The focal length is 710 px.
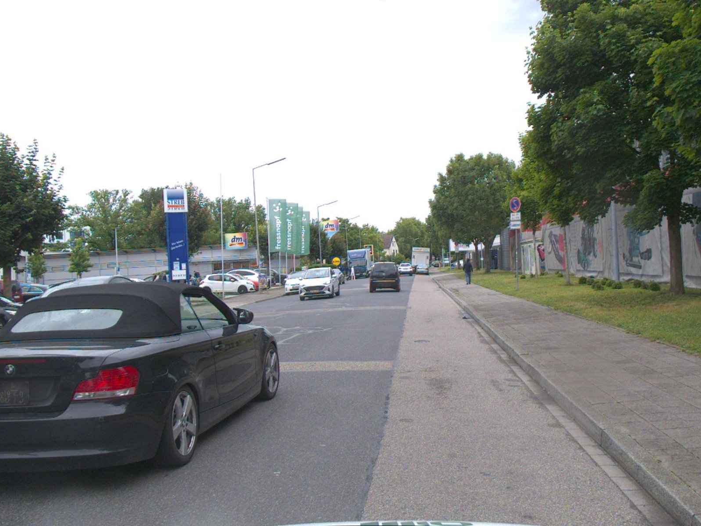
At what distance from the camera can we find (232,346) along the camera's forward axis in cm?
669

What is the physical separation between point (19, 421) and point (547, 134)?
16.6m

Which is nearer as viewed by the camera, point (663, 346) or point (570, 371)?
point (570, 371)

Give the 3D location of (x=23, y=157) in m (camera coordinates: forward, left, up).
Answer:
(26.86, 12.19, 3.76)

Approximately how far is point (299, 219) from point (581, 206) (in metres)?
43.5

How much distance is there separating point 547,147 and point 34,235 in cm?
1802

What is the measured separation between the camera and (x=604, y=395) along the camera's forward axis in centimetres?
735

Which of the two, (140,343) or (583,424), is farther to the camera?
(583,424)

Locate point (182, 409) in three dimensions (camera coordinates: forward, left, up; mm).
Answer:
(5272, 1239, -1030)

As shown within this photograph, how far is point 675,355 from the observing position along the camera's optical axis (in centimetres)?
935

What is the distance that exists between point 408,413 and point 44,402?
3.78 m

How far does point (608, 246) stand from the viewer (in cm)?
3259

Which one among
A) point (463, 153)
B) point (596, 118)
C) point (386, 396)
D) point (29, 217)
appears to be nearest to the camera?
point (386, 396)

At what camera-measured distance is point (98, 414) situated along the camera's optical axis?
448cm

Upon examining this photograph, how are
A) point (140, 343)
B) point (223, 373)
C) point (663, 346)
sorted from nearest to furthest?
1. point (140, 343)
2. point (223, 373)
3. point (663, 346)

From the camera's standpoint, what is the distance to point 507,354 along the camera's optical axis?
11997mm

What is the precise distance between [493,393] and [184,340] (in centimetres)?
410

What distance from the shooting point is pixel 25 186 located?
26.3 metres

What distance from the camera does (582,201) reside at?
70.1 feet

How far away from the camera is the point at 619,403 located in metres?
6.96

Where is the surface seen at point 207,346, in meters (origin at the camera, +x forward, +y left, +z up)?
(6.21, 1.24, -0.69)

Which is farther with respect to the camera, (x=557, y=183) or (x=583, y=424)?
(x=557, y=183)

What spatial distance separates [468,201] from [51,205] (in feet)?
132
